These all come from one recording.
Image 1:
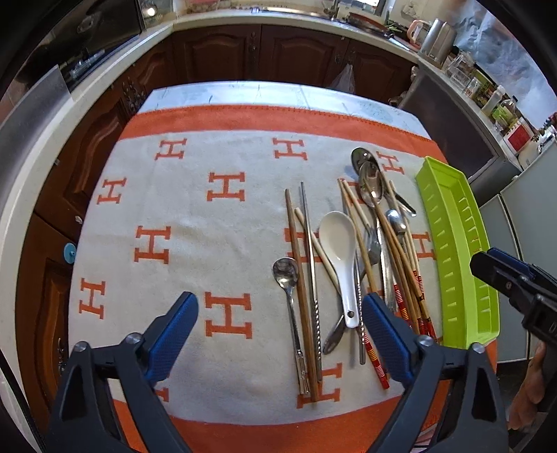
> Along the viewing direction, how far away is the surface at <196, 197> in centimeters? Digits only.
24.5
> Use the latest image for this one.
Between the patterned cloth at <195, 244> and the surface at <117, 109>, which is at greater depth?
surface at <117, 109>
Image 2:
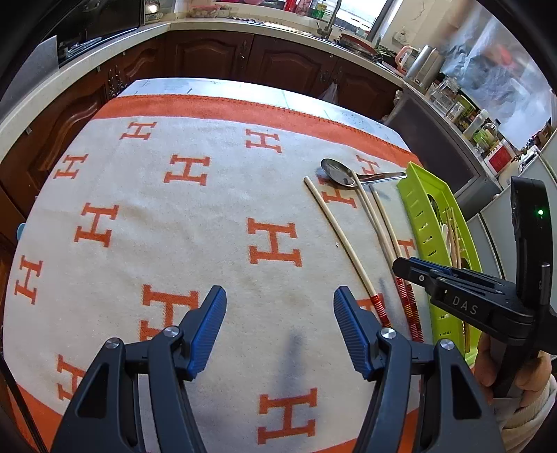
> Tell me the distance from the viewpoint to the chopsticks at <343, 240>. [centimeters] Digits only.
21.4
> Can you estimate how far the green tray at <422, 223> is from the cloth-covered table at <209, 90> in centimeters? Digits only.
42.0
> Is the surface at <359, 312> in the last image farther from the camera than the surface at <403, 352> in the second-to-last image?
yes
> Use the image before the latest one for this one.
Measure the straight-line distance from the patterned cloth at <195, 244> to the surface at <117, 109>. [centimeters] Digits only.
46.5
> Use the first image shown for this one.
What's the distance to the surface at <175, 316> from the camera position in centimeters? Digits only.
8.2
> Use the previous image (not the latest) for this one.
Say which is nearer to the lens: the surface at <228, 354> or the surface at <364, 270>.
surface at <228, 354>
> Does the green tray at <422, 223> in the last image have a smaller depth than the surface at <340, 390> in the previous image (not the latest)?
no
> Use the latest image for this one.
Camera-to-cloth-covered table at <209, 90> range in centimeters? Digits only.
31.9
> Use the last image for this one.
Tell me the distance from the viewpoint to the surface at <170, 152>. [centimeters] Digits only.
21.5
